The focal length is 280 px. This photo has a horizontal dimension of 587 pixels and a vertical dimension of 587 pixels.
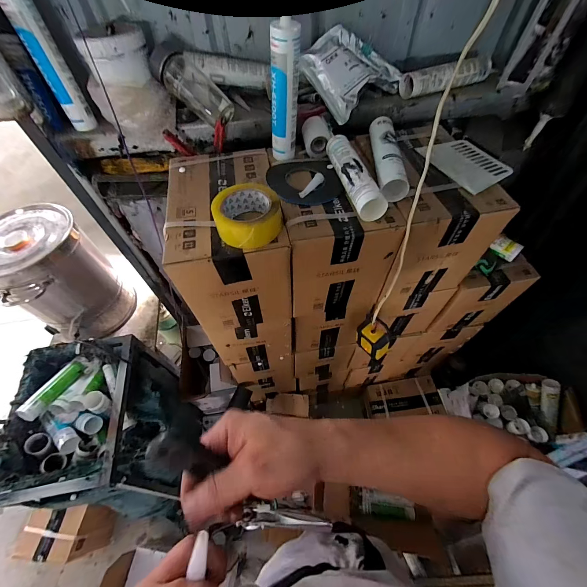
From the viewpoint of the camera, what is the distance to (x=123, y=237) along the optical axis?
83.9 centimetres

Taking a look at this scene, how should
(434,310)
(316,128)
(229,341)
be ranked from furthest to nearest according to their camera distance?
(434,310)
(229,341)
(316,128)

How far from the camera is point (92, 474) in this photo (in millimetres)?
701

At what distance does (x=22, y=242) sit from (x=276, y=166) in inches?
31.34

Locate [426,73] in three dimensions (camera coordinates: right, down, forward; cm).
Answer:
(29.0, -48.1, 60.9)

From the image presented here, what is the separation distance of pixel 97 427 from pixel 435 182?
3.529 feet

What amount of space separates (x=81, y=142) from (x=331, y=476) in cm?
79.2

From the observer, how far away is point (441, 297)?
2.390ft

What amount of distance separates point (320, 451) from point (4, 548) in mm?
1897

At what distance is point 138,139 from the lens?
1.967 feet

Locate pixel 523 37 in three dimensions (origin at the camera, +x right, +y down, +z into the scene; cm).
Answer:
(43.4, -48.2, 52.6)

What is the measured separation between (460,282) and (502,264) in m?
0.133

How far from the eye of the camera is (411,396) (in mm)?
1259

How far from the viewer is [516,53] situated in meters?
0.545

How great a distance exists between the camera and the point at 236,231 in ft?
1.459

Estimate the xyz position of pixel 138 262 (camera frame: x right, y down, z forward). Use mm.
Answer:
(-512, -102, 920)

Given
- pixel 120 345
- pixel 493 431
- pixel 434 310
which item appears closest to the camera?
pixel 493 431

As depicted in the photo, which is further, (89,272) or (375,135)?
(89,272)

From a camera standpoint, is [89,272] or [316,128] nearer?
[316,128]

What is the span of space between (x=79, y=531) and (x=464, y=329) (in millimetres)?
1624

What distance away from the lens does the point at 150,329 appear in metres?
1.079

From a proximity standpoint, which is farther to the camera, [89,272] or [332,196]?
[89,272]

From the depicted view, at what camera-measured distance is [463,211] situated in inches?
19.26
